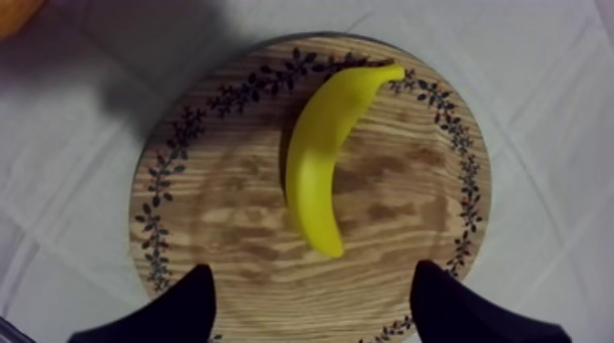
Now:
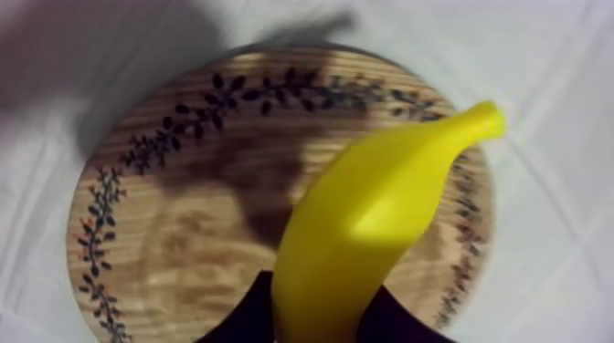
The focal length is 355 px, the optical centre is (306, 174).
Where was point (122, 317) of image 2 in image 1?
[169, 250]
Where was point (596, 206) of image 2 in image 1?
[579, 213]
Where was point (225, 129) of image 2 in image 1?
[294, 91]
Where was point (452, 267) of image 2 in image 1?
[455, 241]
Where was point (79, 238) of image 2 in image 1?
[150, 168]
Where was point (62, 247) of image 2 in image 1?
[129, 177]
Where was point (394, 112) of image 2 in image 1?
[418, 97]
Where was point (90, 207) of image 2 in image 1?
[169, 140]
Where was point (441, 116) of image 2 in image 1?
[453, 105]
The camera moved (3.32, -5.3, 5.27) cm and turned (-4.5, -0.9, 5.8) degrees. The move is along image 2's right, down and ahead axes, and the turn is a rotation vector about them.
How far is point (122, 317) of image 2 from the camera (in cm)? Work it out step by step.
In image 1: (169, 250)
Lens distortion: too large to triangulate
Estimated depth ~ 21.8 cm
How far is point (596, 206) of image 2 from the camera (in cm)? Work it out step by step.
In image 1: (579, 213)
Lens distortion: too large to triangulate
Estimated depth ~ 31.8 cm
